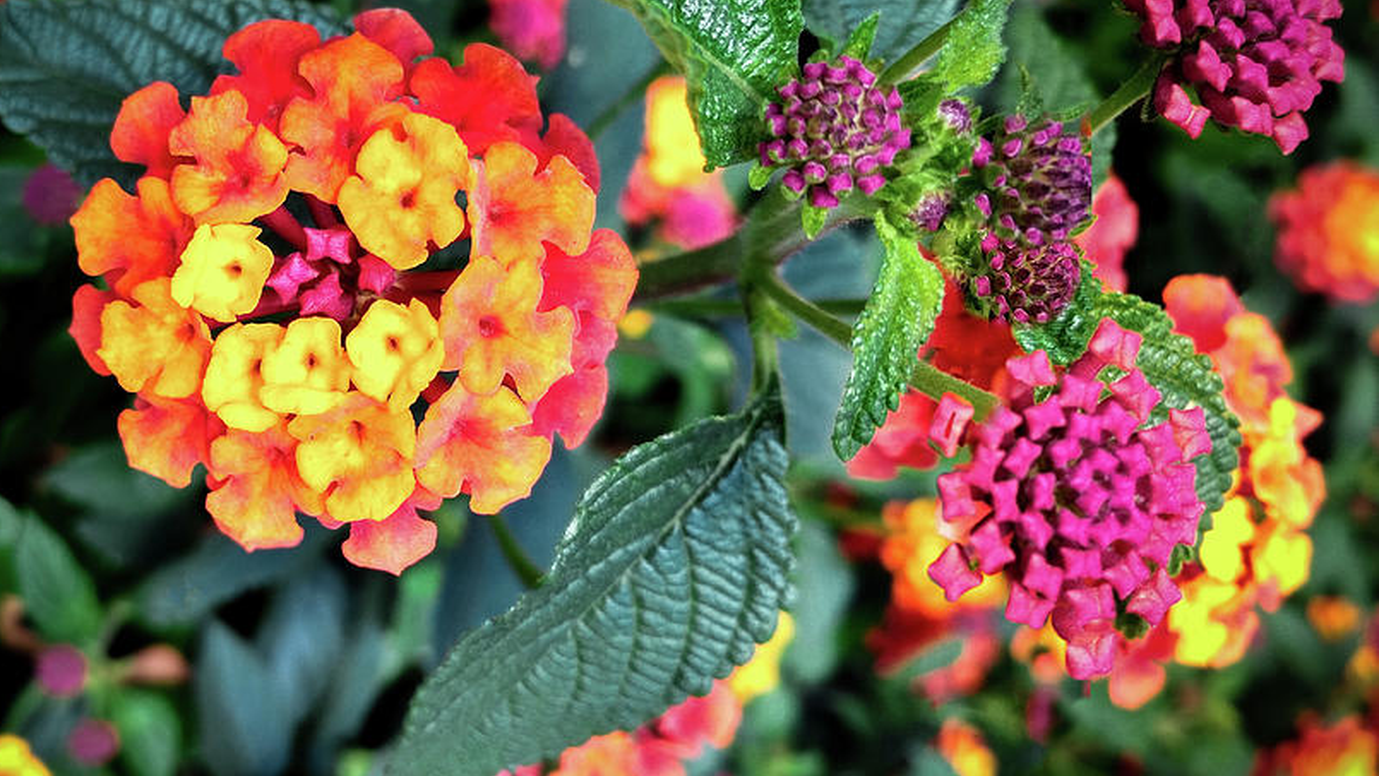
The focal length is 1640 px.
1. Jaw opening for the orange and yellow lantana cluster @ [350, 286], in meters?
Around 0.037 meters
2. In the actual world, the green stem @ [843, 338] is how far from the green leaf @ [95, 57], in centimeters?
Around 6.2 centimeters
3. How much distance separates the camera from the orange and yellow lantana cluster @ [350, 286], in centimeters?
Around 11.5 centimeters
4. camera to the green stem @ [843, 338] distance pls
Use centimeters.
Around 12.2 centimeters
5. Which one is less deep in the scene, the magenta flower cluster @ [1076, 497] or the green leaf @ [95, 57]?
The magenta flower cluster
